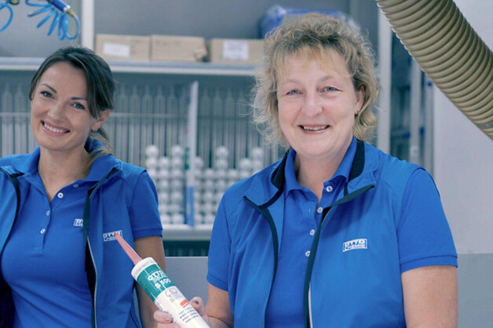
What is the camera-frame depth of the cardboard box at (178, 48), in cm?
318.8
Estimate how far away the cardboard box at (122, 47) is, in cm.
316.2
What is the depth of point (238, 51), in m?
3.234
